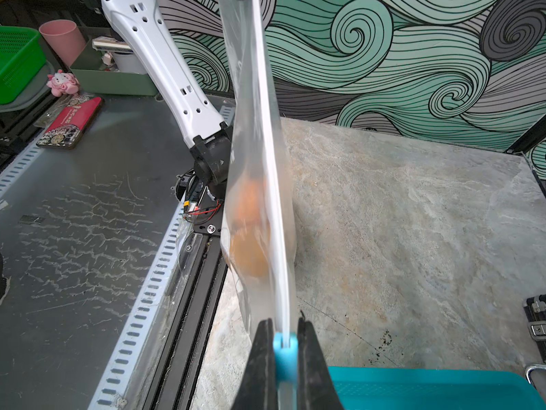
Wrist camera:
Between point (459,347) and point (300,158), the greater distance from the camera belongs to point (300,158).
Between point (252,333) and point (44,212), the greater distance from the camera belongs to point (44,212).
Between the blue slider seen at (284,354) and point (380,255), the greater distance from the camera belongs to point (380,255).
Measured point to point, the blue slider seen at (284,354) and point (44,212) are 59.9 centimeters apart.
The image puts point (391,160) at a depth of 56.6 centimeters.
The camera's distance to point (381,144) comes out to 59.3 centimeters.
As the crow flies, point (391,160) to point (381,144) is 5.2 centimeters.
